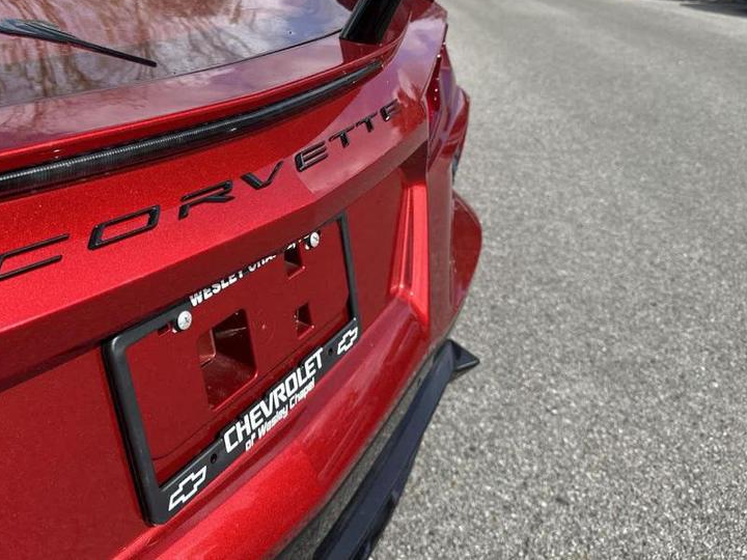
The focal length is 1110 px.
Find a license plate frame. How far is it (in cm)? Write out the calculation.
Pixel: (224, 443)
Endpoints: (131, 468), (355, 300)
Apparent size = √((355 - 131)² + (468 - 300)²) = 280 px
Actual size ≈ 28.3 cm
Distance from the camera = focal length · actual size / apparent size = 1110 · 28.3 / 280 = 112.2 cm
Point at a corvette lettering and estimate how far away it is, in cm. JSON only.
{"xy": [186, 208], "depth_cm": 109.2}
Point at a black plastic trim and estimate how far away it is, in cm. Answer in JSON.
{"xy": [94, 160], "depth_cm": 106.3}
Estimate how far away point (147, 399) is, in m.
1.100
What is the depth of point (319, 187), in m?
1.164
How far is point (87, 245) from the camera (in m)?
1.057
